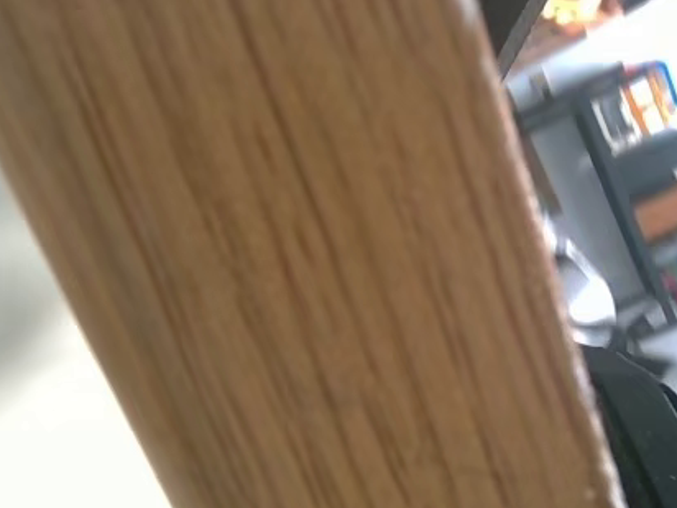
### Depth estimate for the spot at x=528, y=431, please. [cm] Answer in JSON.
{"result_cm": 5.3}

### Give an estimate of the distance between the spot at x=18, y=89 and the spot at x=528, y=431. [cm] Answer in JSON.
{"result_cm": 5.2}

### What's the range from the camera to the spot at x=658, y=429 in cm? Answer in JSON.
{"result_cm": 6.5}

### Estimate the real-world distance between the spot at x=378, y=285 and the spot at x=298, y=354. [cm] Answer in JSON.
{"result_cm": 0.9}

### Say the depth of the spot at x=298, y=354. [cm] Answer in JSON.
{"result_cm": 5.5}

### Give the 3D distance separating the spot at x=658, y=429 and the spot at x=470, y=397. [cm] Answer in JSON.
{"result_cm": 2.6}

